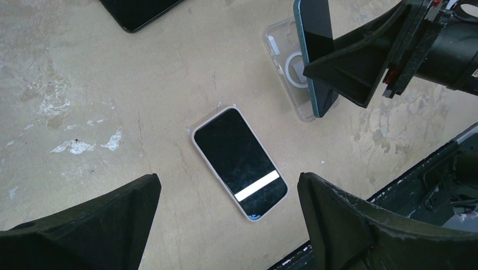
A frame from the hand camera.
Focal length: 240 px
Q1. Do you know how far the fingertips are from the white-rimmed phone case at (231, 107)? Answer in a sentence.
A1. The fingertips are 7.2 in from the white-rimmed phone case at (231, 107).

